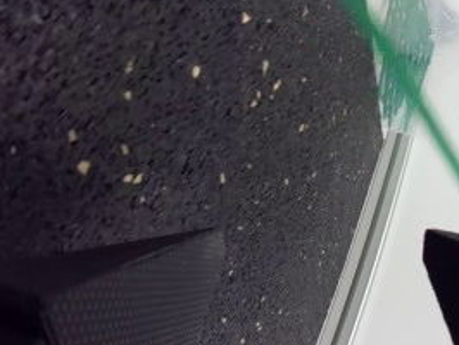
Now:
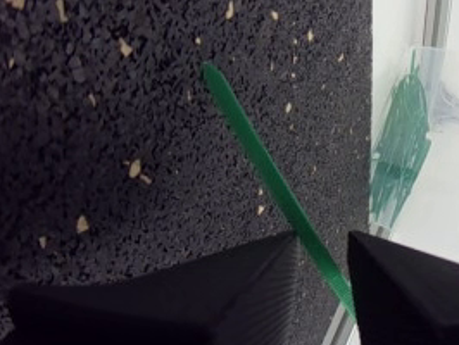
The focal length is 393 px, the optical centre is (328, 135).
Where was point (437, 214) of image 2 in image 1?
[450, 106]
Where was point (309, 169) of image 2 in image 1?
[304, 14]
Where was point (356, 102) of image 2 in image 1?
out of view
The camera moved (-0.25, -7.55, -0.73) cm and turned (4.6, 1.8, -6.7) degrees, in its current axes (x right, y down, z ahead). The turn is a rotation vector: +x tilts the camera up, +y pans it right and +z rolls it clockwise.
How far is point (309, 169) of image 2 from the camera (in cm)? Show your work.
Match in image 1: (304, 14)
Lens distortion: too large to triangulate
Estimated depth ≈ 23.4 cm
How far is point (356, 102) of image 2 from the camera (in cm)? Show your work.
Match in image 1: out of view, so can't triangulate
Estimated depth ≈ 29.7 cm
